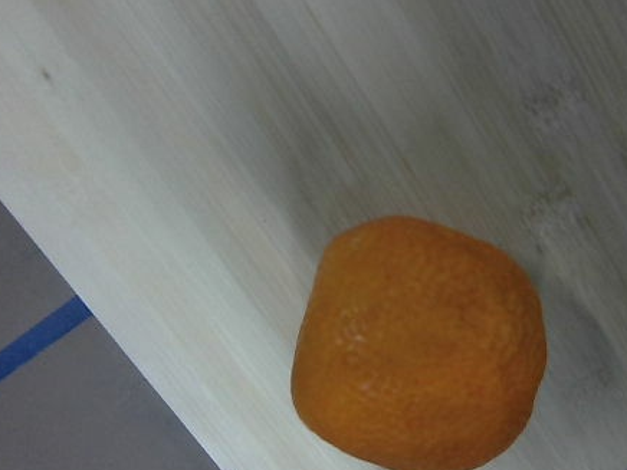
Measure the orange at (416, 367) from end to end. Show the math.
Physical span ~ 7.0 cm
Endpoints: (388, 468), (455, 231)
Span in the image = sqrt((455 - 388)**2 + (468 - 231)**2) = 246 px
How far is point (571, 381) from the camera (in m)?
0.235
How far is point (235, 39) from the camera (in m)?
0.206
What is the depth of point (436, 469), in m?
0.183
